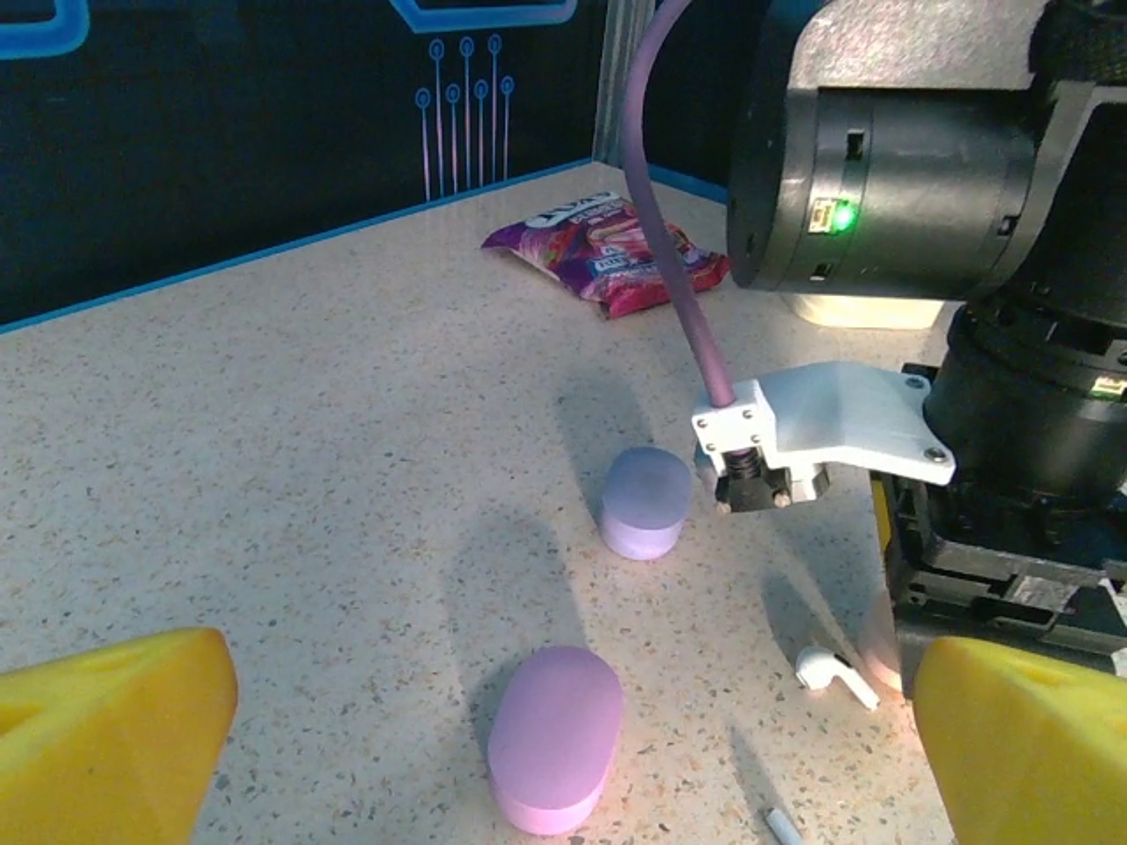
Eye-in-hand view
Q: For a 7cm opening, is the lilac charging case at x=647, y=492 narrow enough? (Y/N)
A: Y
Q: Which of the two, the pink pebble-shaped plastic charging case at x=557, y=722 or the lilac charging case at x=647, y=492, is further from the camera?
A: The lilac charging case
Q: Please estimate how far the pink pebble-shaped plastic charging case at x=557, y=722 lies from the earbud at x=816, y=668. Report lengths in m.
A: 0.109m
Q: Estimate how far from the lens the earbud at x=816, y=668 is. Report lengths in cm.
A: 26.6cm
